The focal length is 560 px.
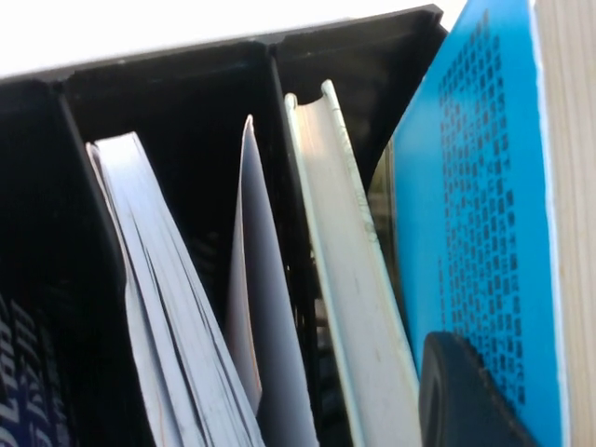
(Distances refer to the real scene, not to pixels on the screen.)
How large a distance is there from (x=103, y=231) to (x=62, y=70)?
0.204ft

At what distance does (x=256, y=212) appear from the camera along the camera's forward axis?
196mm

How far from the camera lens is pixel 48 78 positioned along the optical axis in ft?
0.609

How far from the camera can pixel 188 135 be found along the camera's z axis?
9.23 inches

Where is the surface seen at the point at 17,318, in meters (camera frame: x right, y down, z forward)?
(-0.113, 0.036, 0.232)

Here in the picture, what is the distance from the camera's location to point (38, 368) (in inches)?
9.48

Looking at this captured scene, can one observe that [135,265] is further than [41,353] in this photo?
No

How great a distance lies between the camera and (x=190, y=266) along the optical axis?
0.543 feet

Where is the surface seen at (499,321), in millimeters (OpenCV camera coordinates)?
(35, 16, 97)

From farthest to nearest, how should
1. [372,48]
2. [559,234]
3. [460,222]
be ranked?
[372,48] → [460,222] → [559,234]

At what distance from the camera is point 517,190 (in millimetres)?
91

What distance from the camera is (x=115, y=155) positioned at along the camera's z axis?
0.182 meters

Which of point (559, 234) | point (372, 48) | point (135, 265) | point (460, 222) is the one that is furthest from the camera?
point (372, 48)

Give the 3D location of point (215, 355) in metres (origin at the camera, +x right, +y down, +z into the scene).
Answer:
(-0.022, 0.034, 0.154)

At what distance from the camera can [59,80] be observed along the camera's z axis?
18.7cm

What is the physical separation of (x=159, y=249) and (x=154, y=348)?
0.030 metres

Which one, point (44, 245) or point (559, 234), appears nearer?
point (559, 234)

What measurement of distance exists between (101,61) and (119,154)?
3.5cm

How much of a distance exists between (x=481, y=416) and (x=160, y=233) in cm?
11.6

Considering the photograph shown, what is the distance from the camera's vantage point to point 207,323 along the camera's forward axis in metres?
0.158

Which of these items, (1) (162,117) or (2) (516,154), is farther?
(1) (162,117)

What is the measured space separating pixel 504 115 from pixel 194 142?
0.164m
